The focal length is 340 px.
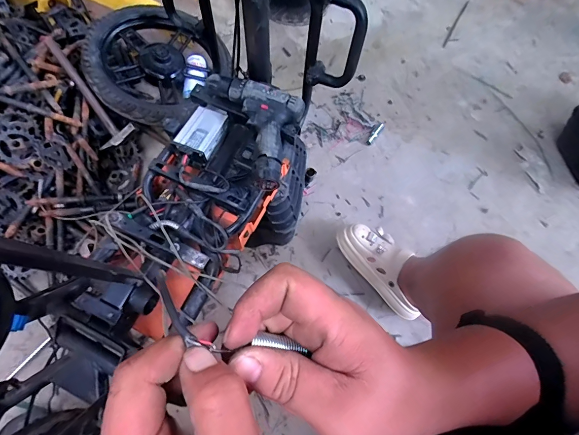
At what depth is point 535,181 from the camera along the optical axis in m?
1.133

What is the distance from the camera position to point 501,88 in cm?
131.6

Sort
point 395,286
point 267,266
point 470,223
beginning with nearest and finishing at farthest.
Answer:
point 395,286 < point 267,266 < point 470,223

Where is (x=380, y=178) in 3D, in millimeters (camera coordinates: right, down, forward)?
(282, -119, 1040)

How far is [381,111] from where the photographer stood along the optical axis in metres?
1.130

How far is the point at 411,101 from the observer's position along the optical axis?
1.200 metres

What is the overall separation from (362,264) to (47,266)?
660 millimetres

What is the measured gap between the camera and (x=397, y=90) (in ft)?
3.967

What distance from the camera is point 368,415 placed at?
157 millimetres

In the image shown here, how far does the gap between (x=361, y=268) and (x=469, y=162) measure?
22.48 inches

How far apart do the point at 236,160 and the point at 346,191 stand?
447 mm

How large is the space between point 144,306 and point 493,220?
1010 millimetres

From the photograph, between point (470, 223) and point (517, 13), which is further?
point (517, 13)

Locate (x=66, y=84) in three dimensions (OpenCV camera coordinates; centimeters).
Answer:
(-60.1, -35.7, 93.1)

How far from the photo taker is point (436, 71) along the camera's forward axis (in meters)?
1.278

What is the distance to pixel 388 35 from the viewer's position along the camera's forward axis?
1292 mm

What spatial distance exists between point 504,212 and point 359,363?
1.100 m

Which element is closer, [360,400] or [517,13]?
[360,400]

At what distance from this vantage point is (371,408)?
157mm

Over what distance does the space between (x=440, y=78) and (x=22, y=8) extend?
1.439 m

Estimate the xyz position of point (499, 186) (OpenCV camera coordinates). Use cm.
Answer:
(68.1, -9.8, 108.5)

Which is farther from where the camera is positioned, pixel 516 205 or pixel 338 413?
pixel 516 205

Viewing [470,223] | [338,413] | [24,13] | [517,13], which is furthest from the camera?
[517,13]
